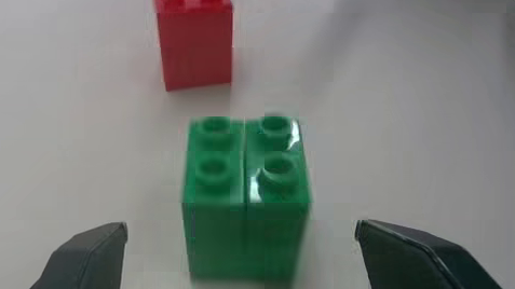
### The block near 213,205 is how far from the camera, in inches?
3.9

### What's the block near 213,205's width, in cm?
1.4

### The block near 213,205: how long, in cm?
4.5

